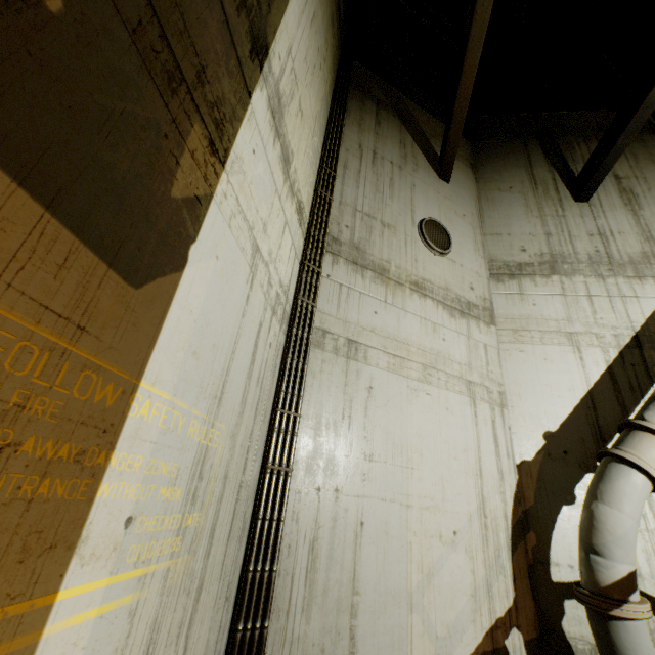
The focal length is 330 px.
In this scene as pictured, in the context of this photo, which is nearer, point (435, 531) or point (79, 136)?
point (79, 136)

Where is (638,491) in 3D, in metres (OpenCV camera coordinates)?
(3.54, 1.87, 3.74)

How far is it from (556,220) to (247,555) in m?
8.44

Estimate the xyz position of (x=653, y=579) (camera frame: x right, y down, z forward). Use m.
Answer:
(4.27, 3.31, 4.29)

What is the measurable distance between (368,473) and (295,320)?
2014mm

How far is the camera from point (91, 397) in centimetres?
130

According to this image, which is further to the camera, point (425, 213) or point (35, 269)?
point (425, 213)

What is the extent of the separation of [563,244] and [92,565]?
339 inches

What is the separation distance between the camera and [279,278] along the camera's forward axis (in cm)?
363

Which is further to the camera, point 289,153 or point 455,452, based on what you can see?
point 455,452

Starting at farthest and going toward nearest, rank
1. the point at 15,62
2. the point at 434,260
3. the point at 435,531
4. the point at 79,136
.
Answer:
the point at 434,260 → the point at 435,531 → the point at 79,136 → the point at 15,62

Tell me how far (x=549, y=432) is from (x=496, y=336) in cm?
179

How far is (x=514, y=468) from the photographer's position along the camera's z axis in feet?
16.6

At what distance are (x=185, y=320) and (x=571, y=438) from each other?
599 centimetres

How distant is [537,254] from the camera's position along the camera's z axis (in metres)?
6.88

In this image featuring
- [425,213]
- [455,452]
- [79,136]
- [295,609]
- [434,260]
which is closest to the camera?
[79,136]

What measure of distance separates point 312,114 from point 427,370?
417cm

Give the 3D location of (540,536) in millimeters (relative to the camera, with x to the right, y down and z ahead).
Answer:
(3024, 2966, 4641)

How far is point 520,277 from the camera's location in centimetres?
666

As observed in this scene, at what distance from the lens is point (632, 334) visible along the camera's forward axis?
5848 mm

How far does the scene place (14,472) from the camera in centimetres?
103

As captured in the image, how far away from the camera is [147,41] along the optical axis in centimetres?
151

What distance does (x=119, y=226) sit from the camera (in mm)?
1397
